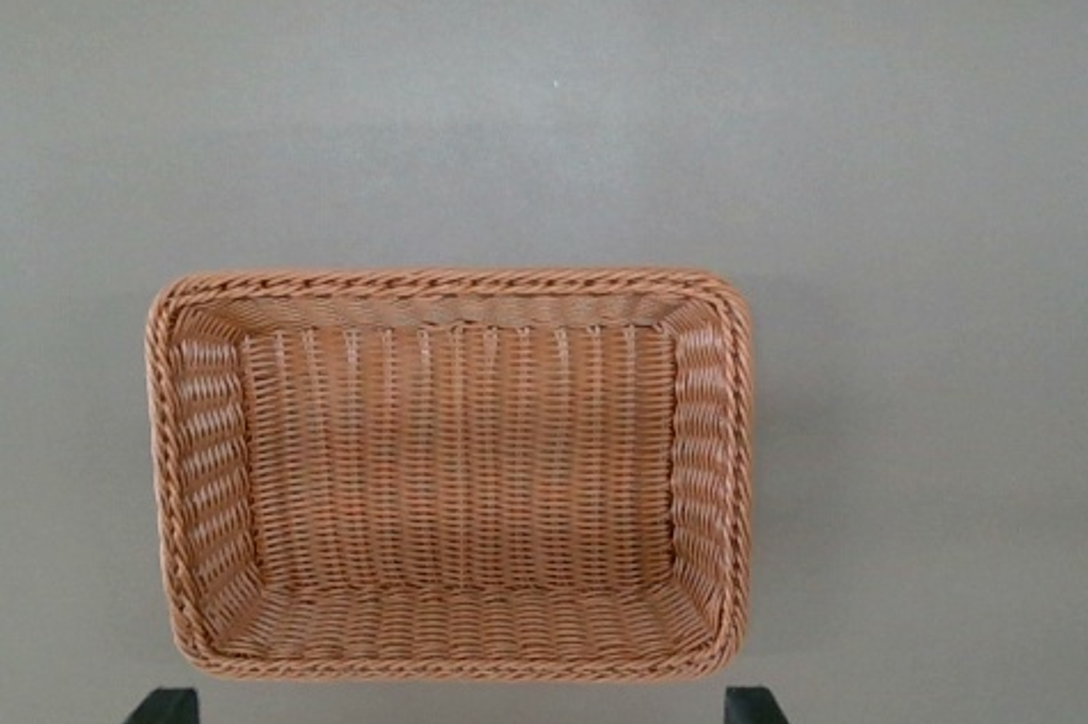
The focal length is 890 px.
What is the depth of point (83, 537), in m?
0.573
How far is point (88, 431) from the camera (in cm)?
56.3
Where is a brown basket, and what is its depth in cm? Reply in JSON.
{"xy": [450, 475], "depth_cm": 56.5}
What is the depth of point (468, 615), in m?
0.556
